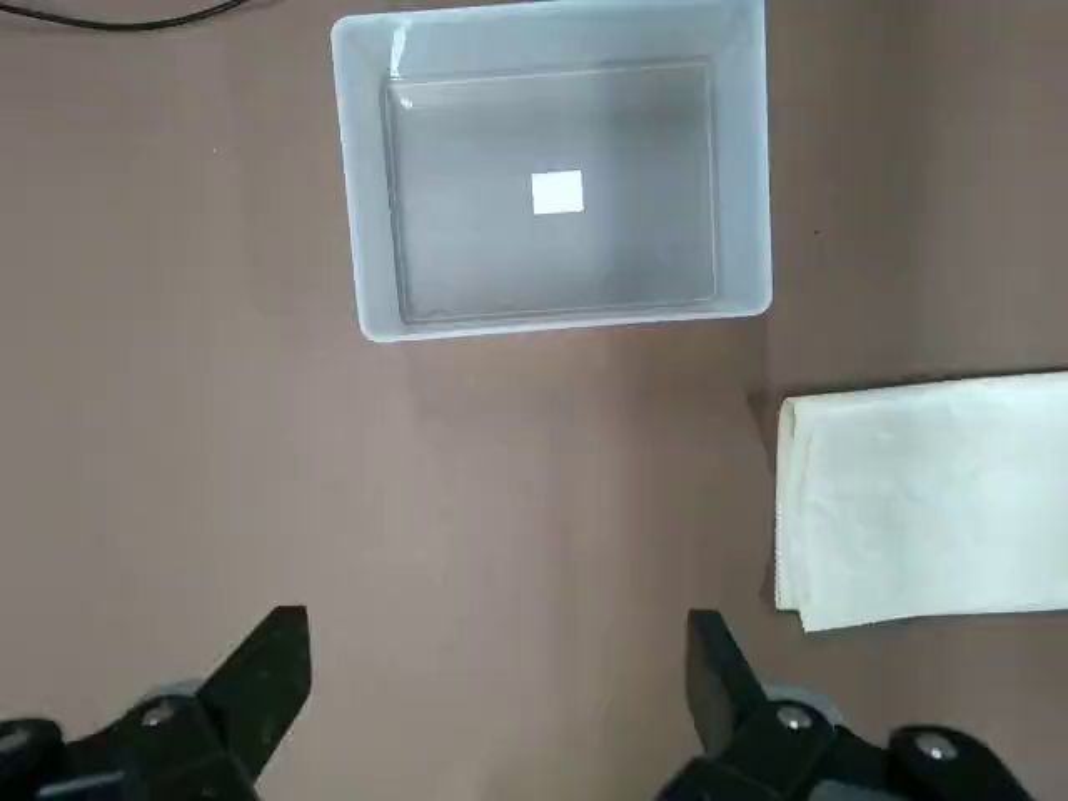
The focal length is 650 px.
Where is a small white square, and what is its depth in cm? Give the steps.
Pixel: (559, 191)
Opposite edges: (531, 195), (583, 190)
Size in the image = √((583 - 531)² + (195 - 190)²) = 52 px
True size ≈ 4.7 cm
Distance = focal length · true size / size in the image = 650 · 4.7 / 52 = 58.8 cm
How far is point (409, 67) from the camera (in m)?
0.560
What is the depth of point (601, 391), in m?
0.612
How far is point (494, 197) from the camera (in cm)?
59.1
